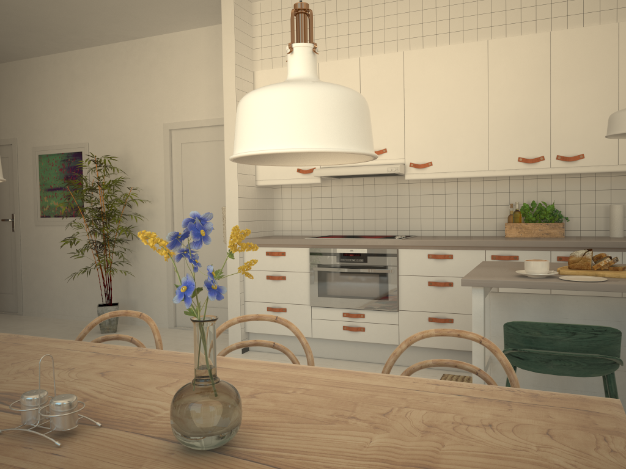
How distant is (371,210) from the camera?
453 centimetres

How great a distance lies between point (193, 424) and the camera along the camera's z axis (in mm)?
845

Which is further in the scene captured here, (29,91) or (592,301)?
(29,91)

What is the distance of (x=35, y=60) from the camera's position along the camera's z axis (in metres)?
6.00

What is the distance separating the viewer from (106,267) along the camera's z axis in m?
5.33

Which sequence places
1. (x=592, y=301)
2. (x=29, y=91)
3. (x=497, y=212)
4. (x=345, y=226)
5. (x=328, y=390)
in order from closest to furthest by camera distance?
1. (x=328, y=390)
2. (x=592, y=301)
3. (x=497, y=212)
4. (x=345, y=226)
5. (x=29, y=91)

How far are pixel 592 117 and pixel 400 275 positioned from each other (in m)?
1.64

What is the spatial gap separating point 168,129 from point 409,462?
4.94m

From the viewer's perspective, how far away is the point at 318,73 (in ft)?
14.2

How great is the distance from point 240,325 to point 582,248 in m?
2.56

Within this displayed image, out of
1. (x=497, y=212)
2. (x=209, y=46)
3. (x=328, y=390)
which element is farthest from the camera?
(x=209, y=46)

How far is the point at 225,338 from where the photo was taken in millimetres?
4926

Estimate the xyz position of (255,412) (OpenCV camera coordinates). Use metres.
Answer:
(-0.11, 0.35, 1.04)

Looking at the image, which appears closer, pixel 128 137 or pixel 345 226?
pixel 345 226

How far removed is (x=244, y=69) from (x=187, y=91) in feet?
3.38

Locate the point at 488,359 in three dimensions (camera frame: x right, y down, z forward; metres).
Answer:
(0.79, 0.58, 2.45)

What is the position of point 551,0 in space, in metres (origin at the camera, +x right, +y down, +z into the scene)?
(1.60, -1.54, 3.64)

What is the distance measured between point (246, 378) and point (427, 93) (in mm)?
3196

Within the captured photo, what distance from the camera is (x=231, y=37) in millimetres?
4299

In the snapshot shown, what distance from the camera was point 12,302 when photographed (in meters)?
6.34

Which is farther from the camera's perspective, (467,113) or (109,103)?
(109,103)

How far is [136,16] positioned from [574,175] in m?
3.88

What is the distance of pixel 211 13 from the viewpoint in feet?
15.7
